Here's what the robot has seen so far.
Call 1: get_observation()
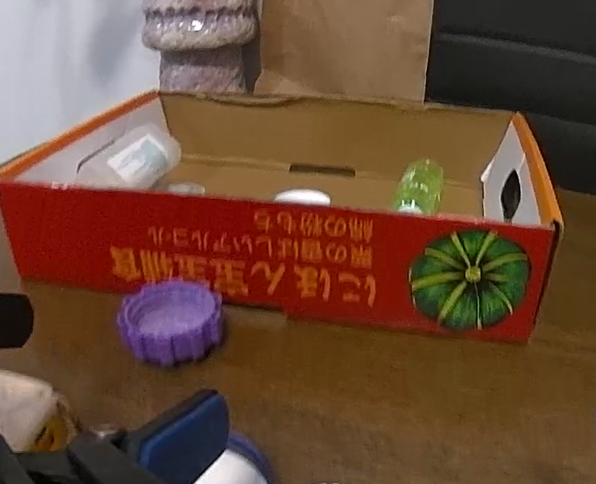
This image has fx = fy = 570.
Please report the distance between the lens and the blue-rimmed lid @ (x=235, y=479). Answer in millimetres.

209 mm

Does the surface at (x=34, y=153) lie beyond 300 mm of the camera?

yes

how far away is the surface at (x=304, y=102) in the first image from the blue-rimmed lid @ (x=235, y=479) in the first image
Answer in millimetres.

351 mm

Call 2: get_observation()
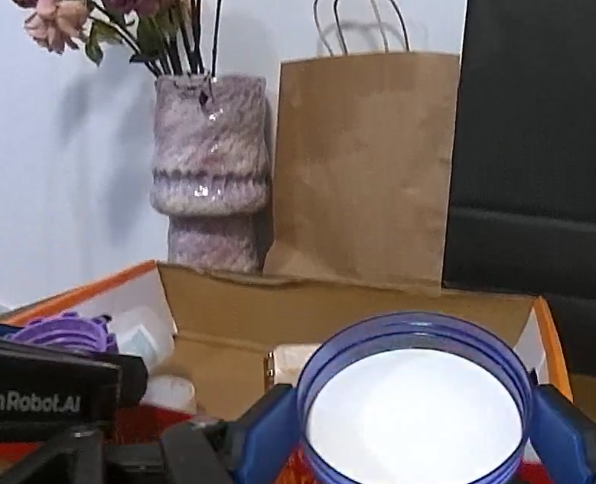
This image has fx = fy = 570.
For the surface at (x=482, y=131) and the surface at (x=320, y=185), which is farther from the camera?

the surface at (x=320, y=185)

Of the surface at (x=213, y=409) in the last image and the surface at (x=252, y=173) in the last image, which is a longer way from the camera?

the surface at (x=252, y=173) in the last image

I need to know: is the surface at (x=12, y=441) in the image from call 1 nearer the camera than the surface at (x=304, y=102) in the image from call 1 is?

yes

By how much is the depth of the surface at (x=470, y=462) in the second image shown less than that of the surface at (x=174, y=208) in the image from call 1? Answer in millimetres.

161 mm

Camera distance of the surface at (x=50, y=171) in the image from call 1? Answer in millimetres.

374 mm

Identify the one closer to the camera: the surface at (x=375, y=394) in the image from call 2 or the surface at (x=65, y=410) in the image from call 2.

the surface at (x=65, y=410) in the image from call 2

